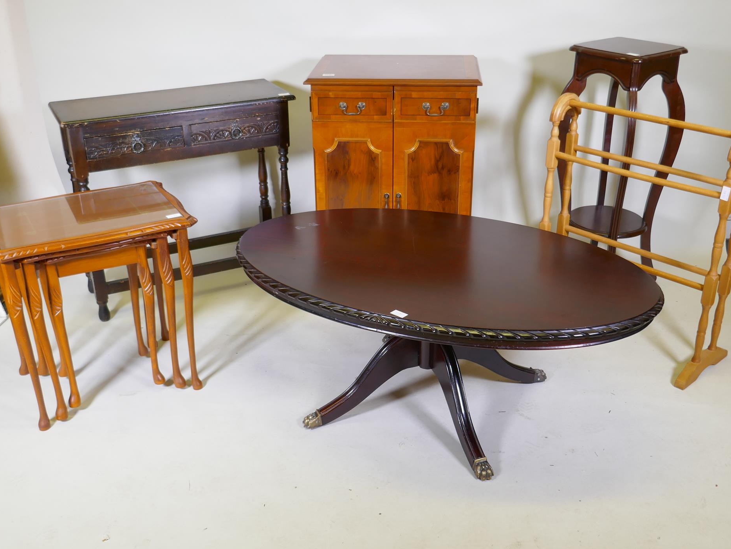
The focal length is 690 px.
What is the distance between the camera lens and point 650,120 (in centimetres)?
259

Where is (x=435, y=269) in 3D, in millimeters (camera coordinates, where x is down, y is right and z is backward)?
(-16, 225, -2233)

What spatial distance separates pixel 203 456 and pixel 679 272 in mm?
2681

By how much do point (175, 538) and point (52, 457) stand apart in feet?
2.11

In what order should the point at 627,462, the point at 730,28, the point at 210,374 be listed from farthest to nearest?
the point at 730,28, the point at 210,374, the point at 627,462

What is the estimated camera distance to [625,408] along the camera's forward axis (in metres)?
2.60

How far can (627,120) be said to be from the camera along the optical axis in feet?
12.0

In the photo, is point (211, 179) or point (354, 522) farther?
point (211, 179)

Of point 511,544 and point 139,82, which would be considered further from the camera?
point 139,82

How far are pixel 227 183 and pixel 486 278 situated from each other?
214 centimetres

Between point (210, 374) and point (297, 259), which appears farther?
point (210, 374)

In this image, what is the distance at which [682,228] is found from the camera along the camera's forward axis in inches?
157

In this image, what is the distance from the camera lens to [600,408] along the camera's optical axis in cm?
260

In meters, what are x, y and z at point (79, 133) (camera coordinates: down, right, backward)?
(-0.58, -1.18, -2.89)

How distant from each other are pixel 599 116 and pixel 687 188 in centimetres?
138

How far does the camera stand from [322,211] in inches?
109

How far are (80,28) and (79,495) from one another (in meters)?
2.32

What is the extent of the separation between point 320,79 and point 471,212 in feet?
3.95

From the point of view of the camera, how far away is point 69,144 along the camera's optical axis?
289 centimetres

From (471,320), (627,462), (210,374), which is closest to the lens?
(471,320)

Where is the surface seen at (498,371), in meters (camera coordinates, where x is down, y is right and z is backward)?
(0.38, 0.52, -2.71)

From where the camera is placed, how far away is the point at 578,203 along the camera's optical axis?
13.0 ft

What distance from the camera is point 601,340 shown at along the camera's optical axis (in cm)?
186
